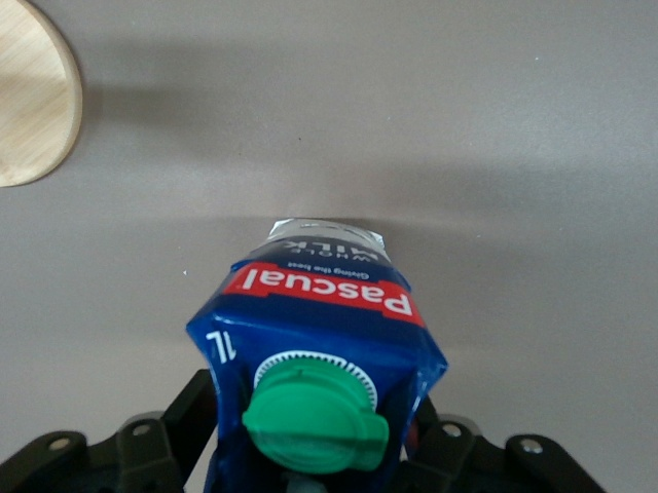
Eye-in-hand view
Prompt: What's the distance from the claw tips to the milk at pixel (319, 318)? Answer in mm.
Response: 74

